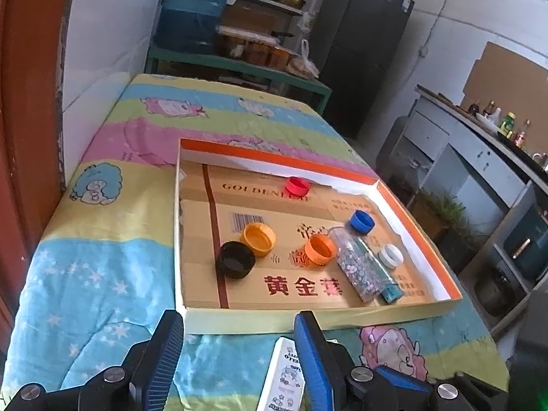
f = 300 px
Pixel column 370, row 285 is 19 mm above the table.
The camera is 178 mm above the table.
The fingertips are 68 mm off the table.
